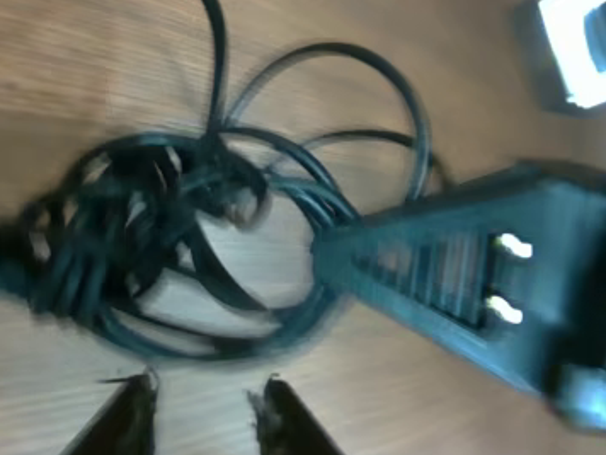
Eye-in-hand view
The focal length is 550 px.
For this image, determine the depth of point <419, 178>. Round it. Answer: 0.47 m
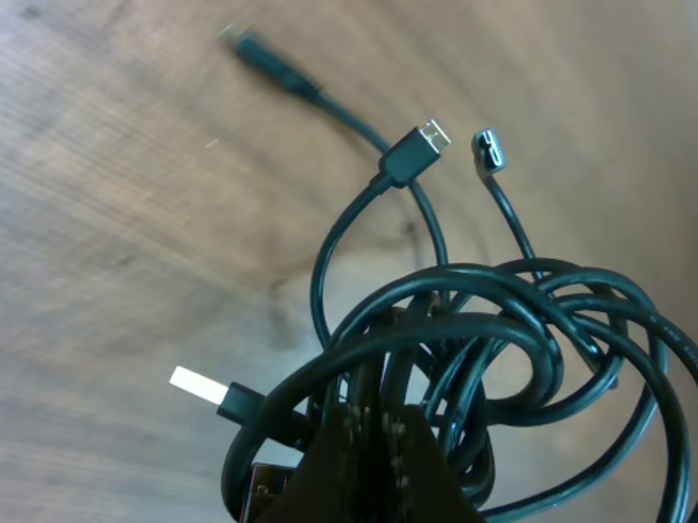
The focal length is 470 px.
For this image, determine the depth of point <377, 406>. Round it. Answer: 0.10 m
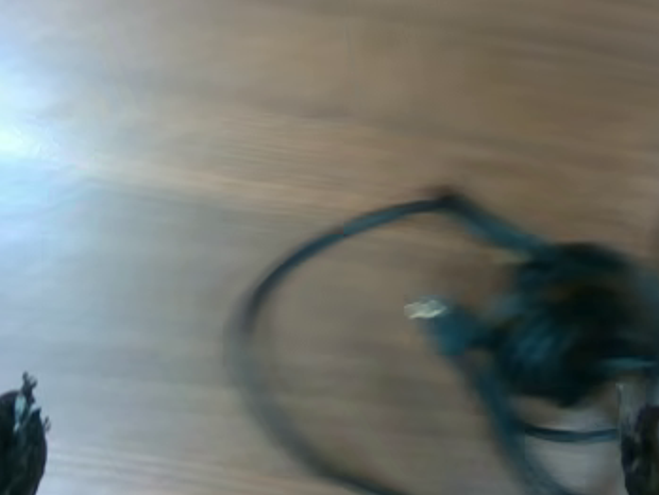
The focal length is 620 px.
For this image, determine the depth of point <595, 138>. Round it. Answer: 0.31 m
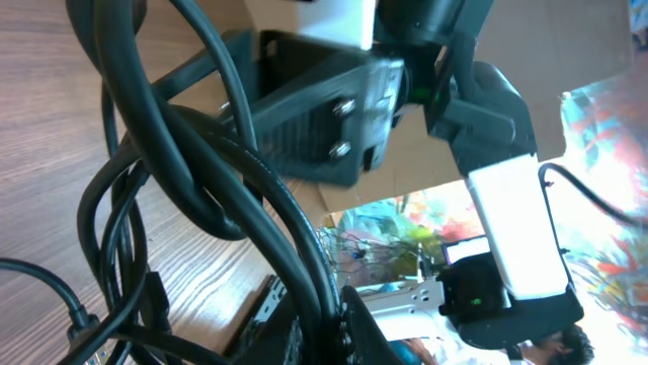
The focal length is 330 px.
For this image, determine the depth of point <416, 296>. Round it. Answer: 0.42 m
